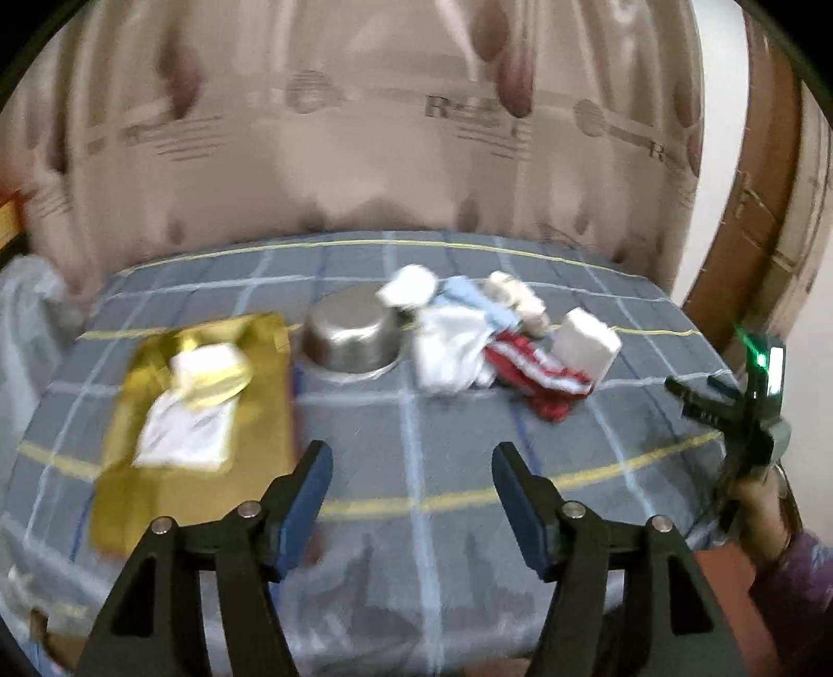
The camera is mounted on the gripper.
> Should a centred tool travel towards or away from the right side of the frame to grab the white block at <585, 338>?
towards
> Starting from the centre of the picture, which direction leads toward the gold tin at <197, 499>, right or left?
left
> To slide the white block at <585, 338> to the horizontal centre of the photo, which way should it move, left or right?
left
